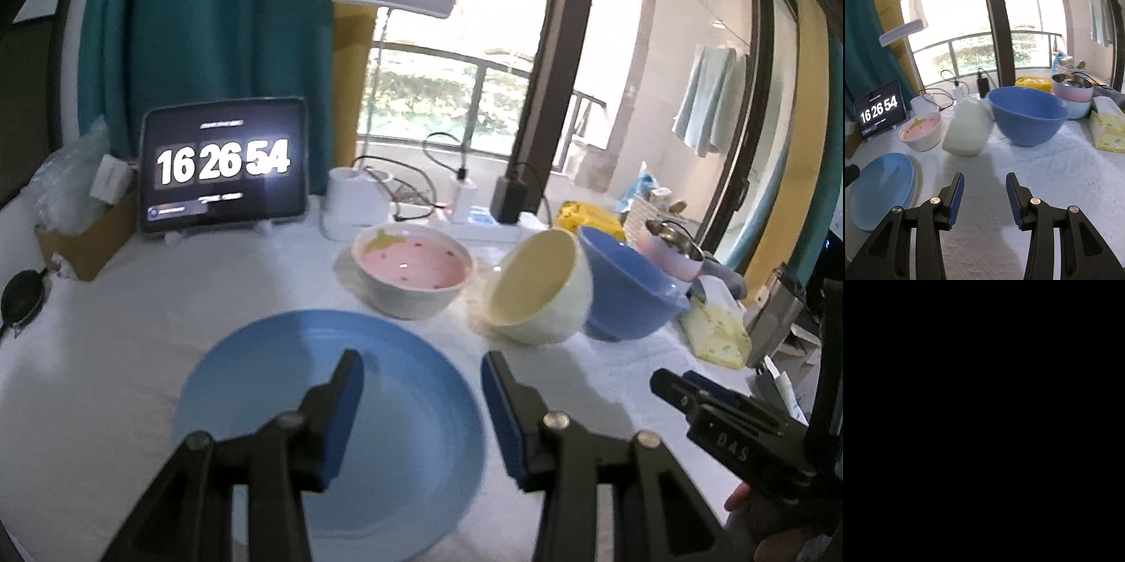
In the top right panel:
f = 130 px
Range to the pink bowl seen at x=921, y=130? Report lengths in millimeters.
342 millimeters

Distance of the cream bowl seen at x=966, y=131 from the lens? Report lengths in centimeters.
20.7 centimeters

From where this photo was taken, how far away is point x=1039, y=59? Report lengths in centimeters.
174.6 centimeters

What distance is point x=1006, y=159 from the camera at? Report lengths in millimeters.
248 millimeters

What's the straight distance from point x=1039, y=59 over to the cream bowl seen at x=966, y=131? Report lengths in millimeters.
2211 millimeters

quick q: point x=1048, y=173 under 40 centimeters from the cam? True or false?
true

